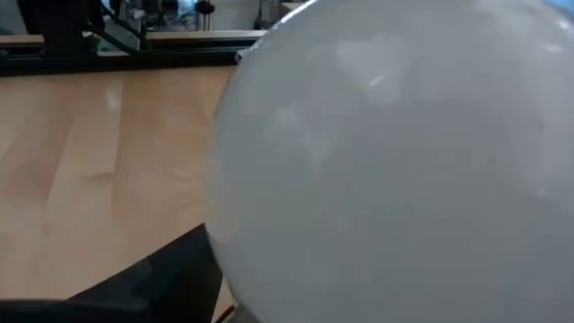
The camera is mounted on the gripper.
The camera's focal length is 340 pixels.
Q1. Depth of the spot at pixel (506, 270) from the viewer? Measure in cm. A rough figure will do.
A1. 5

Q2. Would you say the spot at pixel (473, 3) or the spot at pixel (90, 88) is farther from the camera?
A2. spot at pixel (90, 88)

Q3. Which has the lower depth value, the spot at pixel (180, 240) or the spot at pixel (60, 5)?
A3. spot at pixel (180, 240)

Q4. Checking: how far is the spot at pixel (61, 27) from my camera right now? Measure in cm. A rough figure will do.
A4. 39

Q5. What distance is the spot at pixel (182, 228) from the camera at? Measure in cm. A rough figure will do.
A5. 22

